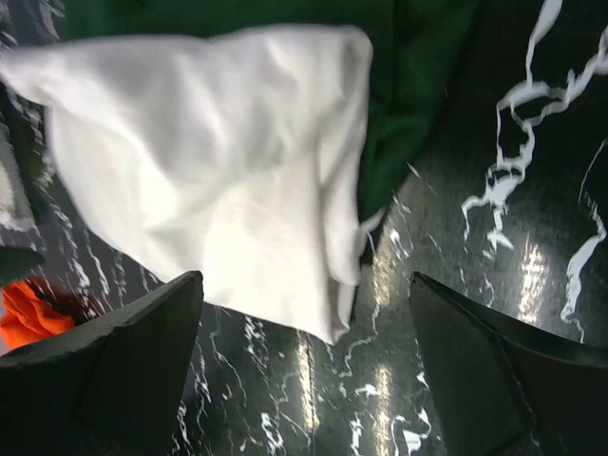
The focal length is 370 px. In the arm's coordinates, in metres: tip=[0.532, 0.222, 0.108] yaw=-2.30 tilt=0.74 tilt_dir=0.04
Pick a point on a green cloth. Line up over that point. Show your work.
Green cloth: at (416, 35)
Where the gripper would land: (386, 217)
Gap right in the picture ≈ 0.015 m
Gap up in the picture ≈ 0.094 m
Picture right, in the arm's axes = (cos(yaw), sin(yaw)) = (cos(-2.30), sin(-2.30)) = (-0.666, -0.746)
Picture up, in the arm's axes = (-sin(yaw), cos(yaw)) = (0.746, -0.666)
Move = gap right · picture right + gap up · picture up = 0.015 · (-0.666, -0.746) + 0.094 · (0.746, -0.666) = (0.060, -0.074) m
Target = tip + move = (0.532, 0.222) + (0.060, -0.074) = (0.592, 0.148) m
Distance to move = √(0.060² + (-0.074)²) = 0.095 m
Already lined up (within 0.02 m)? 0.095 ≥ 0.02, so no
